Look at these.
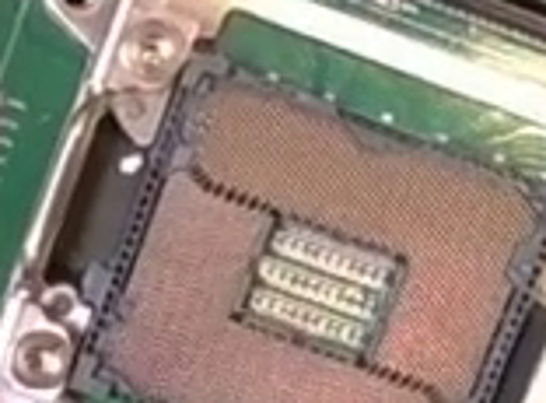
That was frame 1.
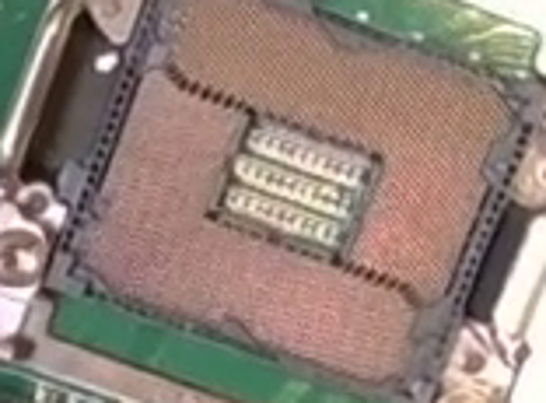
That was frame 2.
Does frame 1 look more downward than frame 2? No
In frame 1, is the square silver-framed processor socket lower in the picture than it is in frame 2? Yes
